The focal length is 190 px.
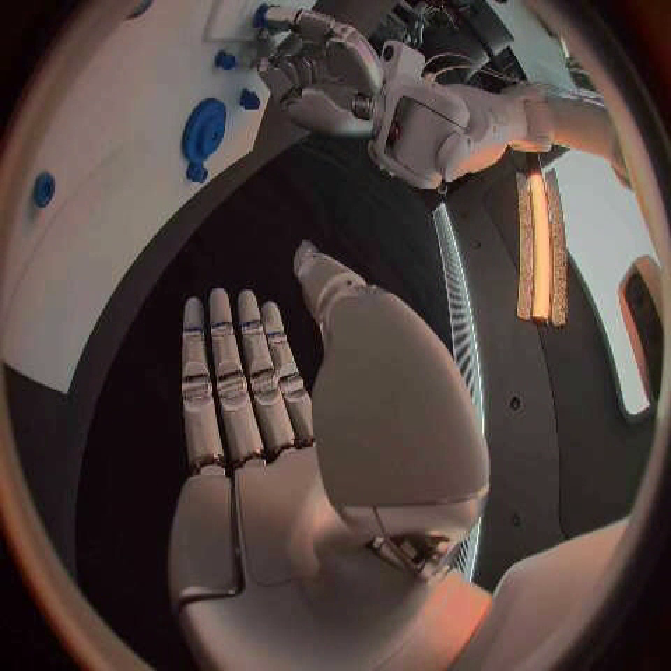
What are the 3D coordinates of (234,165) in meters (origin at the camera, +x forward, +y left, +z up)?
(0.259, 0.171, 0.242)

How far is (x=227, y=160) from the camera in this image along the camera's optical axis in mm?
214

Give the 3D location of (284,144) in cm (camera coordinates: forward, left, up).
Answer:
(41.0, 12.6, 42.1)

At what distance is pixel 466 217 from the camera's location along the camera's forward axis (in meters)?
1.887

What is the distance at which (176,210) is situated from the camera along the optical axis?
0.559 ft

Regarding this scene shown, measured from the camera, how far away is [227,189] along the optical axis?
0.290 metres

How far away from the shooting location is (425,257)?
1.642 metres

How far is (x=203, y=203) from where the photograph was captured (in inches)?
9.42

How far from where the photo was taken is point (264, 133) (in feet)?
0.903

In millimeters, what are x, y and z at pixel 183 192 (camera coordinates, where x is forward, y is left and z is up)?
(164, 180, 141)

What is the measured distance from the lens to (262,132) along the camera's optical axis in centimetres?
26.5

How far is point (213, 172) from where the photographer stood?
0.201 metres
